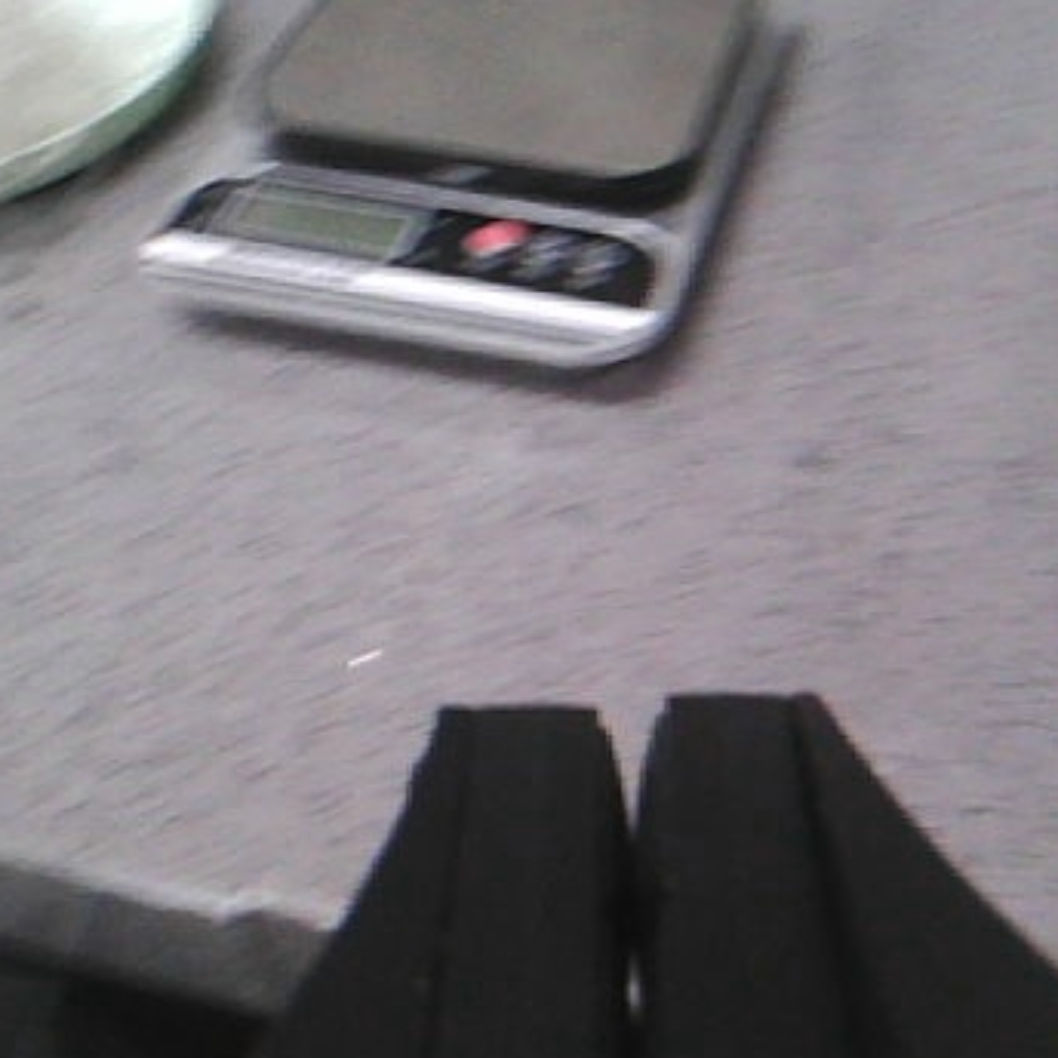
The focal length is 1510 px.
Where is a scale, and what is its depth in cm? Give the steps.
Pixel: (521, 99)
Edge pixels: (262, 88), (741, 165)
Apparent span = sqrt((741 - 262)^2 + (165 - 88)^2) = 485 px
Actual span ≈ 14.3 cm
Distance = focal length * actual span / apparent span = 1510 * 14.3 / 485 = 44.5 cm
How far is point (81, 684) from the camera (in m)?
0.337
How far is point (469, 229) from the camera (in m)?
0.418
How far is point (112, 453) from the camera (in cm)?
38.9
